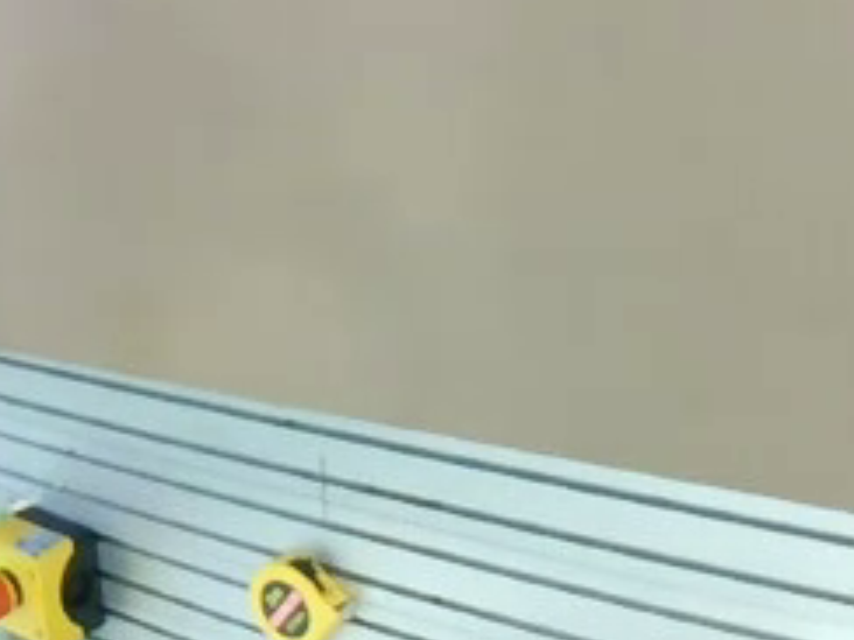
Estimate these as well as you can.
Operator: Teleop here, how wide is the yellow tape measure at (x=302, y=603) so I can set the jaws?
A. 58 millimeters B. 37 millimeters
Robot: A
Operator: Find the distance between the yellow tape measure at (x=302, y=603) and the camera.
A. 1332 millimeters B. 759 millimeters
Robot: B
